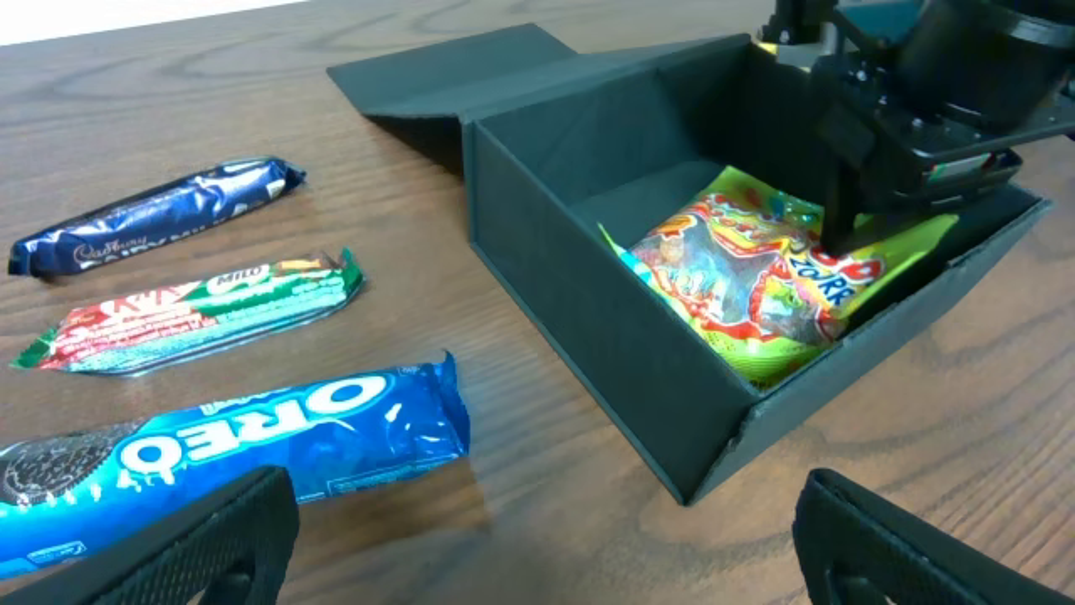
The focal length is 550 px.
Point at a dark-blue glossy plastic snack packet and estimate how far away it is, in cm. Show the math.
Location: (185, 207)
Edges: (146, 192), (164, 243)
Size in pixels = √((164 - 146)² + (243 - 192)²) = 54 px
Physical size ≈ 2.7 cm
Depth = focal length · physical size / size in pixels = 550 · 2.7 / 54 = 27.5 cm
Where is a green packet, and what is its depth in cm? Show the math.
Location: (162, 326)
Edges: (179, 286), (197, 356)
Size in pixels = √((197 - 179)² + (356 - 286)²) = 72 px
Physical size ≈ 3.3 cm
Depth = focal length · physical size / size in pixels = 550 · 3.3 / 72 = 25.2 cm
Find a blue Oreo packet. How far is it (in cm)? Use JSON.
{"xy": [360, 429], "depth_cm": 19.7}
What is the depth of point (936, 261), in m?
0.257
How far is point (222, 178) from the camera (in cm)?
30.0
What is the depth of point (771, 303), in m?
0.253
